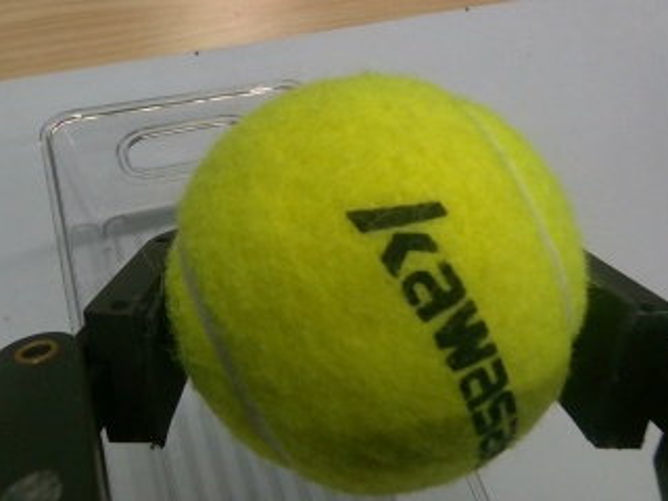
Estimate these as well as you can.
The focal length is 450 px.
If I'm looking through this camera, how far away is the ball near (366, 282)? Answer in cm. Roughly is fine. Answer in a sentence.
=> Seen from the camera, the ball near (366, 282) lies at a depth of 4 cm.
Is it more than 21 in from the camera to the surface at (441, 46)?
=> No.
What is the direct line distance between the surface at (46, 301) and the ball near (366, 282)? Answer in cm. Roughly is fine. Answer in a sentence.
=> Measured point to point, the surface at (46, 301) and the ball near (366, 282) are 21 cm apart.
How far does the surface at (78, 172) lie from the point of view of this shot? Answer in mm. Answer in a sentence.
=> From where the picture was taken, the surface at (78, 172) is about 185 mm away.
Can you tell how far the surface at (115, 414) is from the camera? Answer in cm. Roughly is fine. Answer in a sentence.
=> Measured from the camera, the surface at (115, 414) is 7 cm away.
